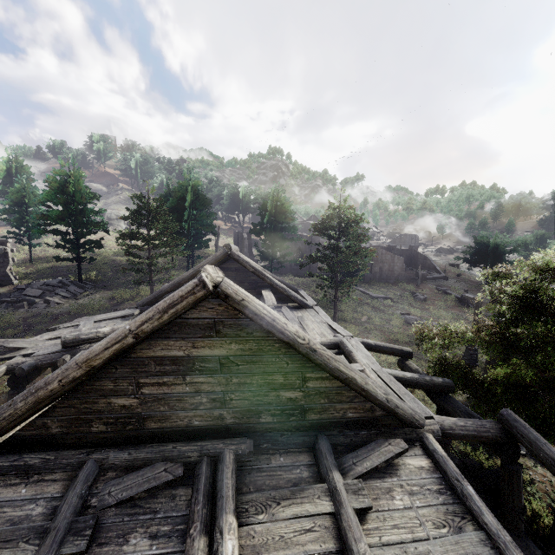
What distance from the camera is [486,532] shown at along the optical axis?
14.0ft

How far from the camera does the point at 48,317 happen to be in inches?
788

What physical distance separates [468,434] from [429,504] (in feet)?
7.48

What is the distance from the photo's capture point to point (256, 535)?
400 centimetres

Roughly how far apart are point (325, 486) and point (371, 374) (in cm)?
387

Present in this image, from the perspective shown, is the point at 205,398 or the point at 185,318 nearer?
the point at 185,318

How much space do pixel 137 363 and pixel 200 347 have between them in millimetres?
1109

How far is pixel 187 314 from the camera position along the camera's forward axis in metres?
4.77

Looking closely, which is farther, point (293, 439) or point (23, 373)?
point (23, 373)

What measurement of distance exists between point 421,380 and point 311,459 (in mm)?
4933

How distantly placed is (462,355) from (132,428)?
73.0ft

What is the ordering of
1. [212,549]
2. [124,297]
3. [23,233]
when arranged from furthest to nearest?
[23,233] → [124,297] → [212,549]

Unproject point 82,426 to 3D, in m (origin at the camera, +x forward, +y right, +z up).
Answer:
(4.90, -3.44, -2.63)

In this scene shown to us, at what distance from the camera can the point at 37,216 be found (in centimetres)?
2267

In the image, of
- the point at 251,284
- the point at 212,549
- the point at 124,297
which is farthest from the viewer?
the point at 124,297

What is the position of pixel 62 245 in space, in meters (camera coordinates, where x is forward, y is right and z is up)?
(24.38, -18.85, 2.78)

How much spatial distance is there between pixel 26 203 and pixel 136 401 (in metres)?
35.3

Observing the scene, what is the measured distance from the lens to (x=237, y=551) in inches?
147

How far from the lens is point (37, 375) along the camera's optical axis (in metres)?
9.36

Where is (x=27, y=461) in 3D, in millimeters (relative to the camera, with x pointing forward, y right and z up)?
(4570, -4120, -3035)

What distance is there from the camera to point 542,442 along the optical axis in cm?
569

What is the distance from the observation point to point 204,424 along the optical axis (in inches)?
205

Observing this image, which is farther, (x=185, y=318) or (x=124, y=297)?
(x=124, y=297)
